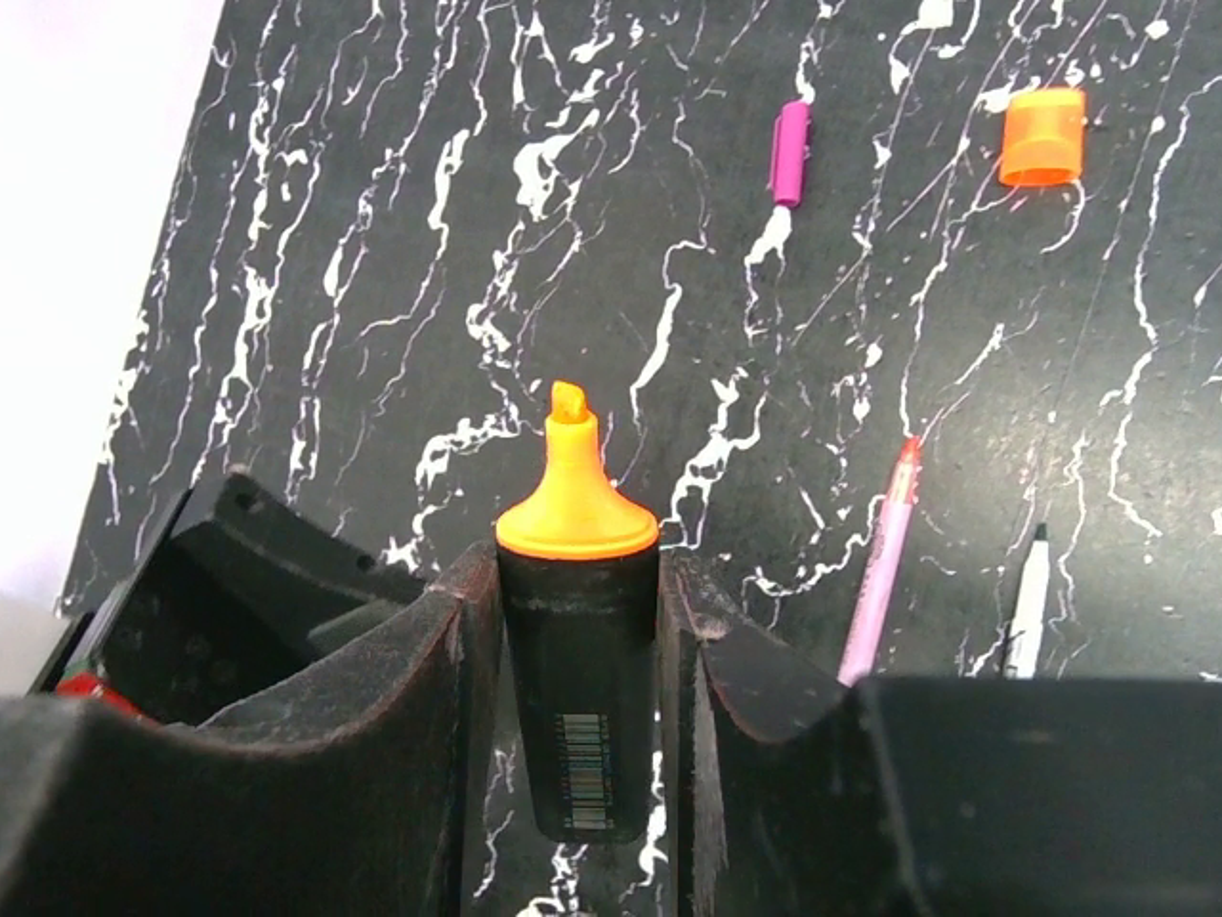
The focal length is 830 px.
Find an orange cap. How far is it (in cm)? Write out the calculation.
Pixel: (1041, 153)
Edge pixels: (1041, 90), (1041, 186)
Size in pixels = 186 − 90 = 96 px
Actual size ≈ 3.4 cm
Distance from the camera = focal length × actual size ÷ size in pixels = 830 × 3.4 ÷ 96 = 29.4 cm
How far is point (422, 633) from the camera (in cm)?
10.1
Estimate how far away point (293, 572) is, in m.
0.189
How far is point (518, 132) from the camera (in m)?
0.410
